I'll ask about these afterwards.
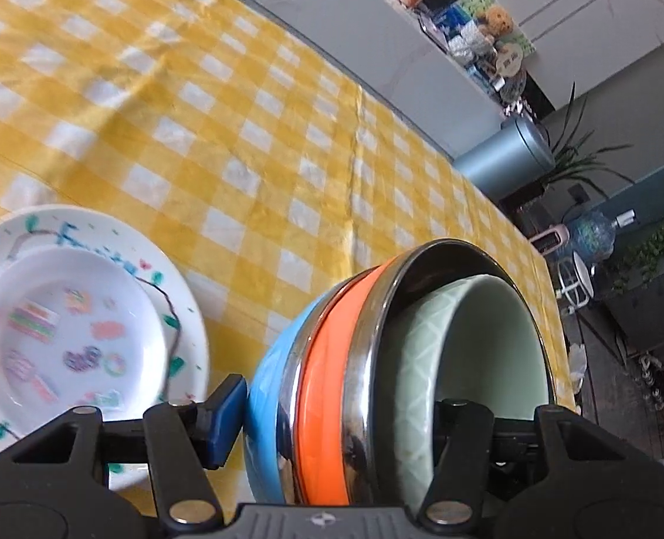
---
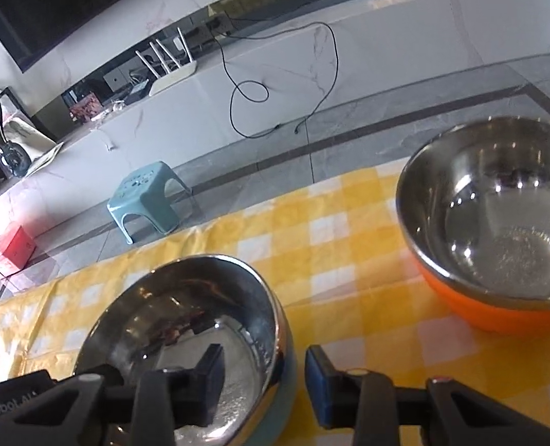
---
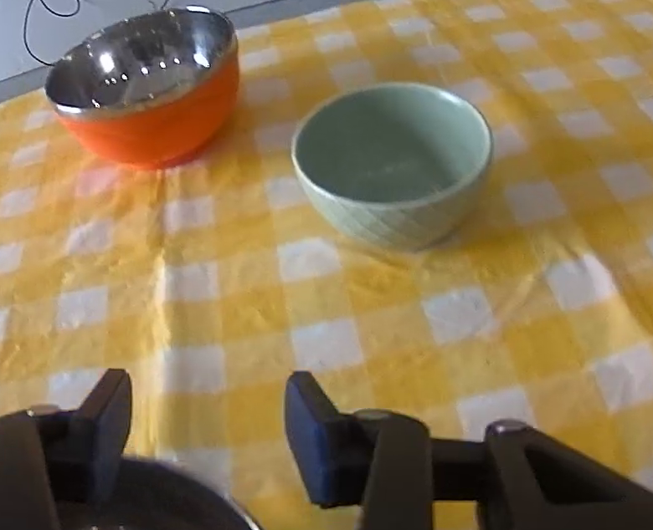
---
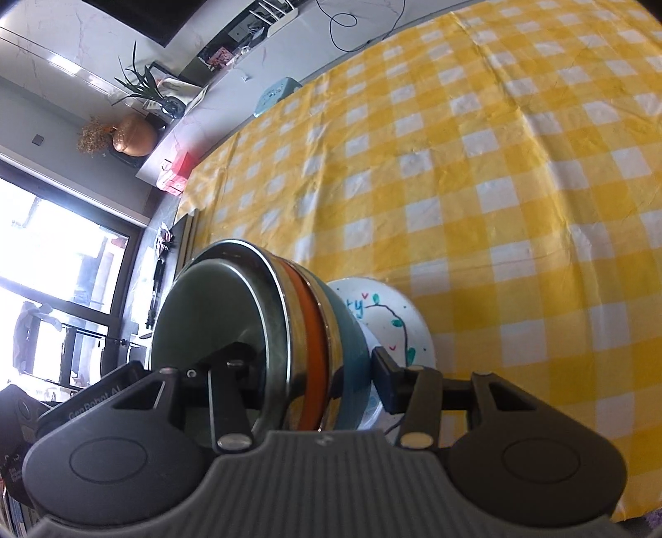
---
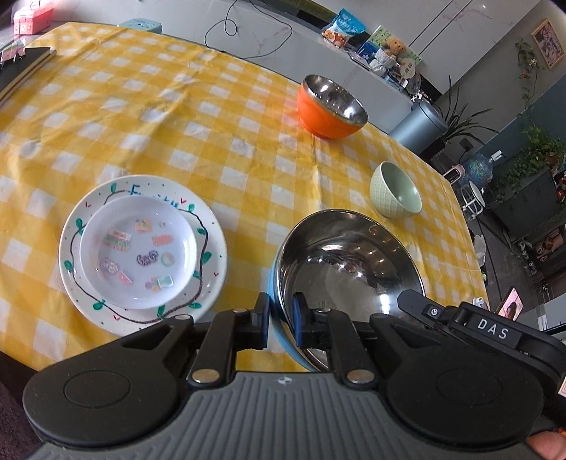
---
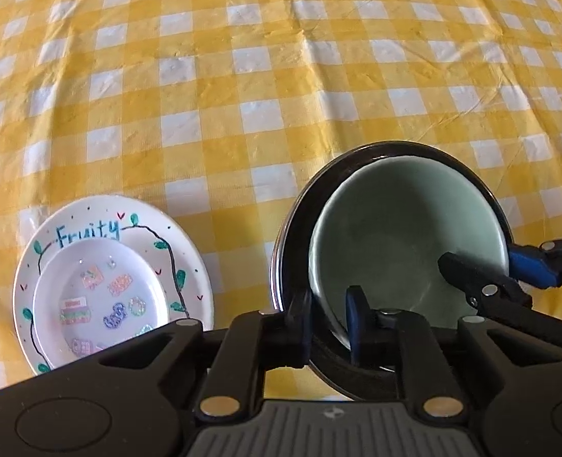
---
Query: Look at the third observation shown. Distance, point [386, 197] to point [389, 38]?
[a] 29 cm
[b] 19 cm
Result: [b] 19 cm
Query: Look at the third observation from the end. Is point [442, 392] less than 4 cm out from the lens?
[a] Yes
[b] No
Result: [b] No
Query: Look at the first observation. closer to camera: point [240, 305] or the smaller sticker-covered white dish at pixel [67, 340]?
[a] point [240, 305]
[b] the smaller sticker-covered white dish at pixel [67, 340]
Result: [b] the smaller sticker-covered white dish at pixel [67, 340]
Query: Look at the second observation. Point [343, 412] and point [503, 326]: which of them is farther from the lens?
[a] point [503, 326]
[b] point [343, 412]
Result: [a] point [503, 326]
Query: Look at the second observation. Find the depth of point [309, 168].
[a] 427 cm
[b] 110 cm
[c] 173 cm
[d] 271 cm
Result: [b] 110 cm
